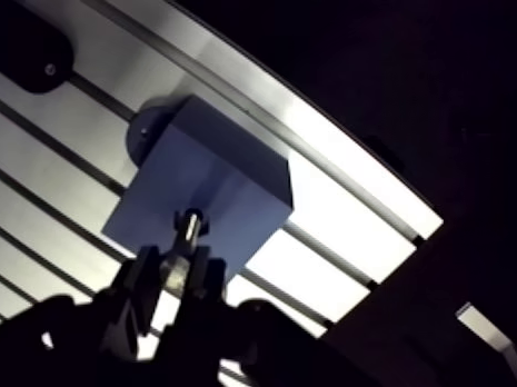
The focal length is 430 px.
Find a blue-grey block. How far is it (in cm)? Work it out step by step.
Pixel: (211, 170)
Endpoints: (145, 161), (264, 243)
Apparent span = sqrt((264 - 145)**2 + (243 - 161)**2) = 145 px
True span ~ 7.3 cm
Distance from the camera = focal length * true span / apparent span = 430 * 7.3 / 145 = 21.6 cm
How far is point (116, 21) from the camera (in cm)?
23.7
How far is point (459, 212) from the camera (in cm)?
131.5
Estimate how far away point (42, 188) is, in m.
0.288
